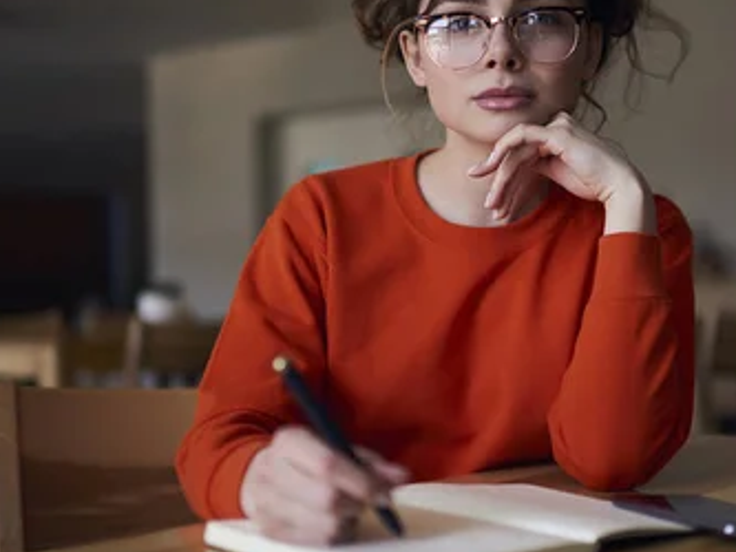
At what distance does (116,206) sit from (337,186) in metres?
15.7

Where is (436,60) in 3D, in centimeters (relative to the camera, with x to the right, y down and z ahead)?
(7, -21, 116)

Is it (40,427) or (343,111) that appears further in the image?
(343,111)

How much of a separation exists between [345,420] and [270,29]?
738 cm

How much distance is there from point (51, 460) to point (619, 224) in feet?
1.82

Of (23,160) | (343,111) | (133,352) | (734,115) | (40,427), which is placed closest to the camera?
(40,427)

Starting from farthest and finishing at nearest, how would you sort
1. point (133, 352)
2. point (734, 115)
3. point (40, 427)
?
point (734, 115)
point (133, 352)
point (40, 427)

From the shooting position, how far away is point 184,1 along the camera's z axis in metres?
7.51

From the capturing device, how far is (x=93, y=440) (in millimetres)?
1124

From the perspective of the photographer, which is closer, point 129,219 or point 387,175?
point 387,175

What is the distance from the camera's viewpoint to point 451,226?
1.21 m

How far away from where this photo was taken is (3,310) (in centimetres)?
1655

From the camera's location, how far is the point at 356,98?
8.15 meters

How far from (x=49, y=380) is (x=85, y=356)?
0.27 meters

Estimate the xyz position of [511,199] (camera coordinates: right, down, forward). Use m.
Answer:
(0.14, -0.08, 1.18)

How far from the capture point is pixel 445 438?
115 cm

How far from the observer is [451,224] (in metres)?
1.22

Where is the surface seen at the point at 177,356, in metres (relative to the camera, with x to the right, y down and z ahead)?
(-0.52, 0.22, 3.33)

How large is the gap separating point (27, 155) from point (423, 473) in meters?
14.3

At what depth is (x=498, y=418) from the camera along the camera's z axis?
1.13m

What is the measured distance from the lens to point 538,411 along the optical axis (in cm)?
113

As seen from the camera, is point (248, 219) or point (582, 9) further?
point (248, 219)

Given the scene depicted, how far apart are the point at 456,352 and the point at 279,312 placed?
18 centimetres
